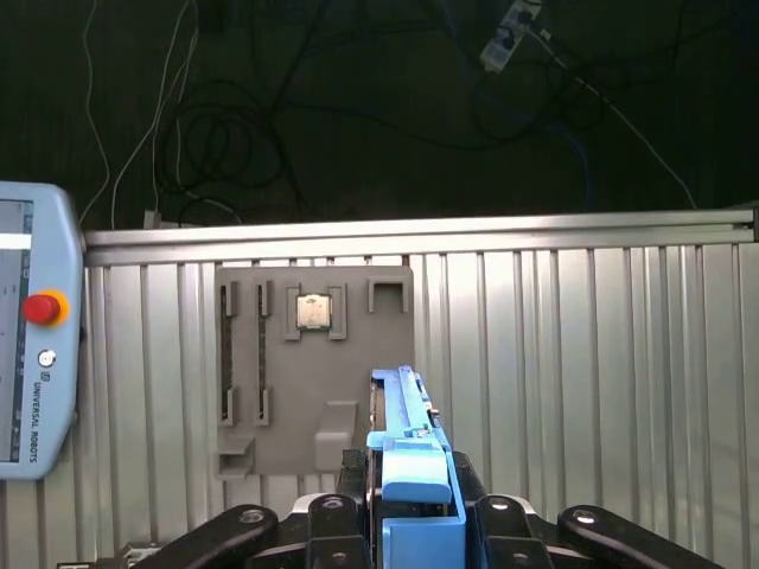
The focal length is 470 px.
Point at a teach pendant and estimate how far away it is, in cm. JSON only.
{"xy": [31, 344], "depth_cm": 45.6}
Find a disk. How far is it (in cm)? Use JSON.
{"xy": [402, 409], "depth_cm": 17.5}
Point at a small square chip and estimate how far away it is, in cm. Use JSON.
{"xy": [314, 312], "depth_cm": 47.5}
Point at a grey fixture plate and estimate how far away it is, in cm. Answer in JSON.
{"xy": [297, 391], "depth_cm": 48.6}
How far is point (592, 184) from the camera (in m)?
1.337
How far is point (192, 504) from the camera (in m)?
0.492
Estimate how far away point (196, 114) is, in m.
1.313
